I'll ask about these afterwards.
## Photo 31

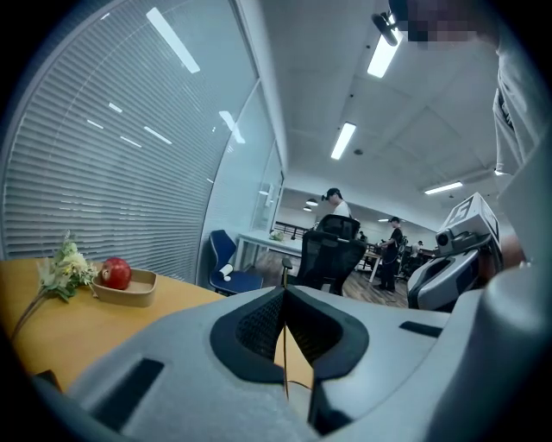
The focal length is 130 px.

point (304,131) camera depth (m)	3.0
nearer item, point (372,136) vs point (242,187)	point (242,187)
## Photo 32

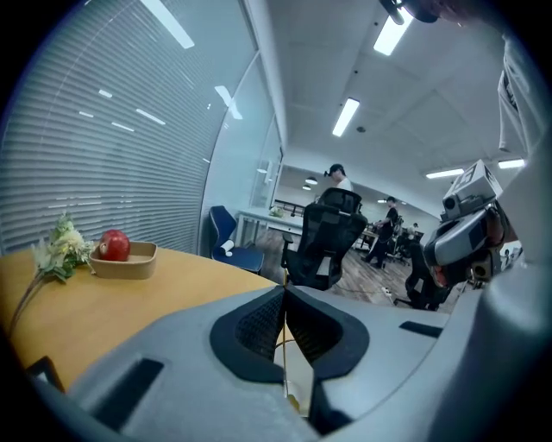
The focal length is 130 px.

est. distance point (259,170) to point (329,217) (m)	1.5
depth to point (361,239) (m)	3.8
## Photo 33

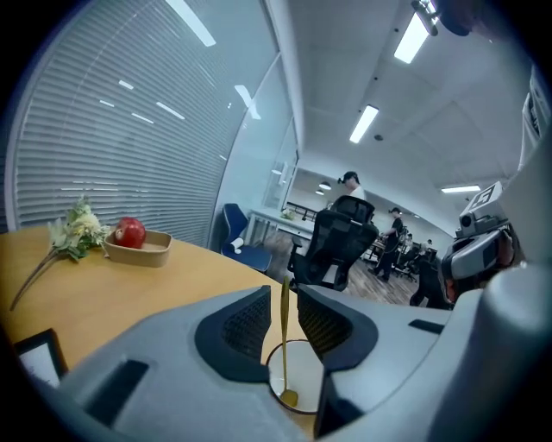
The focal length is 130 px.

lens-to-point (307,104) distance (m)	2.3
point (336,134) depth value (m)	3.2
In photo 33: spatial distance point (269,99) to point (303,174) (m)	3.3
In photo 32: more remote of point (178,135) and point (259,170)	point (259,170)
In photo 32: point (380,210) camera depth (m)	4.3
